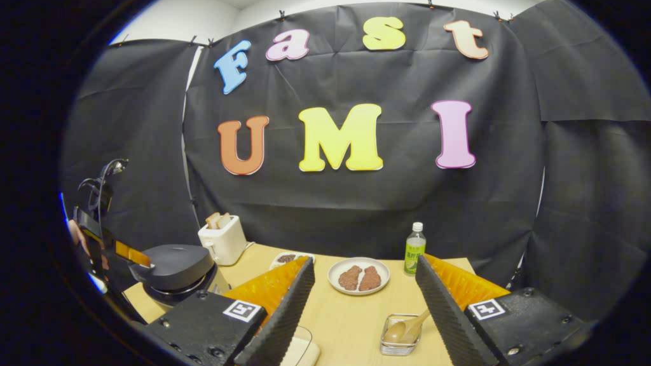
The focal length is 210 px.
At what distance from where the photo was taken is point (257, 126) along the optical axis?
0.885 meters

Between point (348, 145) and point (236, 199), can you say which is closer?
point (348, 145)

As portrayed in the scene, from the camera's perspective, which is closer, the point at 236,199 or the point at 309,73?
the point at 309,73

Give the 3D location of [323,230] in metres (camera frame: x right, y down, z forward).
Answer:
(-0.011, 0.237, 0.865)

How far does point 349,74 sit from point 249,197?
2.580 ft

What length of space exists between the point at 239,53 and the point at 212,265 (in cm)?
114.0

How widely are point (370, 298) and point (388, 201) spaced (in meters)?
0.427

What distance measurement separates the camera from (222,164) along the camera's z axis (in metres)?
0.951

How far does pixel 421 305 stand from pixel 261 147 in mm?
919

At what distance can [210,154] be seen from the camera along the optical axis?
95.6 cm

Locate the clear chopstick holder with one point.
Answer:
[399, 342]

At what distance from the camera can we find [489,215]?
2.068 ft

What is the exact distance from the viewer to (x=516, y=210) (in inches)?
22.42

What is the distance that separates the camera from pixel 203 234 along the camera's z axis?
63.5 cm

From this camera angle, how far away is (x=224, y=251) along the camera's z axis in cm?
65.5

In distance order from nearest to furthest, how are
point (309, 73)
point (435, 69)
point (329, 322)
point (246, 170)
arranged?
point (329, 322) → point (435, 69) → point (309, 73) → point (246, 170)

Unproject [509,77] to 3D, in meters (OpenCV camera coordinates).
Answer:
(0.798, -0.555, 0.500)

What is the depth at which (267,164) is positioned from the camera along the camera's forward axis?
0.900 meters
